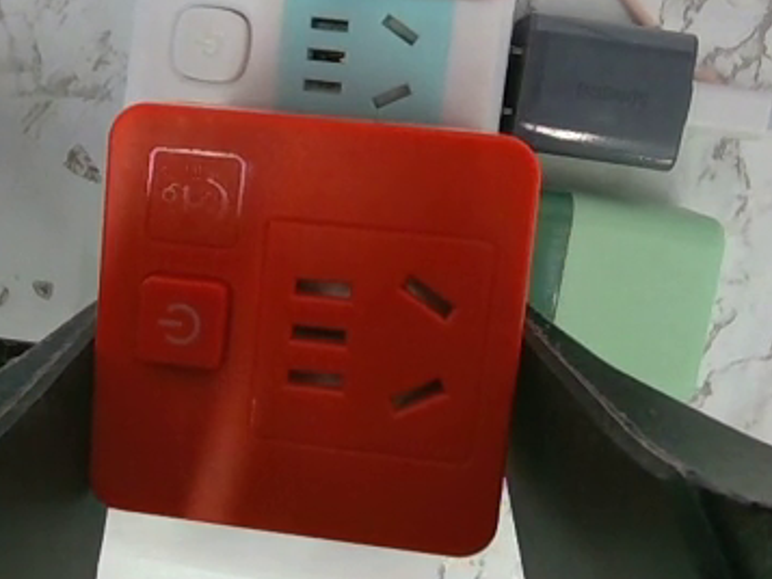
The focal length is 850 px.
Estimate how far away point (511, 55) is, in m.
0.171
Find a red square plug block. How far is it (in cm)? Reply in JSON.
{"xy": [314, 277], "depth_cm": 11.3}
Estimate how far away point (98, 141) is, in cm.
21.0
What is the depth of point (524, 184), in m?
0.110
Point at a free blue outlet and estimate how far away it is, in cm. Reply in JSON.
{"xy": [362, 55], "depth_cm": 17.0}
